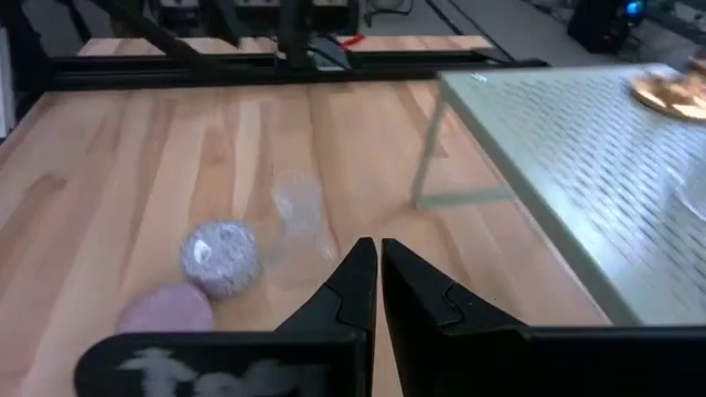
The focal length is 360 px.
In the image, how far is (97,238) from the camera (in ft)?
1.110

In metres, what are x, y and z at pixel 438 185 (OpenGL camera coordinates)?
(0.100, 0.013, -0.419)

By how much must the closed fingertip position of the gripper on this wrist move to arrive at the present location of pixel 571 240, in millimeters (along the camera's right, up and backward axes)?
(97, -3, -66)

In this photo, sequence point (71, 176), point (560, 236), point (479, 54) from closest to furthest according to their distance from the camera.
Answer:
1. point (560, 236)
2. point (71, 176)
3. point (479, 54)

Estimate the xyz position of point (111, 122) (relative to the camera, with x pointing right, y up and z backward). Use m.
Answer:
(-0.315, 0.097, -0.467)

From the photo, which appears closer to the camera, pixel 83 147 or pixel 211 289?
pixel 211 289

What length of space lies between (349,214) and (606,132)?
232mm

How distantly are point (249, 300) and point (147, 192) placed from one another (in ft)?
0.596

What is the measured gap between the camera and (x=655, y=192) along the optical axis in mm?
204

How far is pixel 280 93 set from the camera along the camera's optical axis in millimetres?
543

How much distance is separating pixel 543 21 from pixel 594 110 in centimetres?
388.9

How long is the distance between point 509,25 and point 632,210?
145.68 inches

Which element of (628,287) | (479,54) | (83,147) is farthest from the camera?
(479,54)

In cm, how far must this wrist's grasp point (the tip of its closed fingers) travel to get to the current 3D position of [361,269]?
2.7

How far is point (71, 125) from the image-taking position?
0.458m

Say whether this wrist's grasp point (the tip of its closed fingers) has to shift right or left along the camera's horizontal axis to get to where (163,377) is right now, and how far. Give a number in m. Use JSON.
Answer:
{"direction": "left", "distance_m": 0.029}

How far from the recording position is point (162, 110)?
0.492m

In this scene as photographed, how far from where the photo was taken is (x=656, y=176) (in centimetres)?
21.4

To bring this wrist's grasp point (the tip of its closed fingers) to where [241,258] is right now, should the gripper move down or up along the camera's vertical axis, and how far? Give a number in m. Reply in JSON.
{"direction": "down", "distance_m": 0.031}

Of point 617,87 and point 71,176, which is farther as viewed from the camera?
point 71,176

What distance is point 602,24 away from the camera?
9.534 ft

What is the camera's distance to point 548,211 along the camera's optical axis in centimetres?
18.8

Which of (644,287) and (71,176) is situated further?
(71,176)

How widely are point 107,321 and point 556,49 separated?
3.545 m

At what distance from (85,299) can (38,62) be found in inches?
15.26

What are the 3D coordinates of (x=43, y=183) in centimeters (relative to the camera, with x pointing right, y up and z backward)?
(-33.4, 1.4, -38.4)

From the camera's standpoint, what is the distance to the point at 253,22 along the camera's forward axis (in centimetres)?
34.2
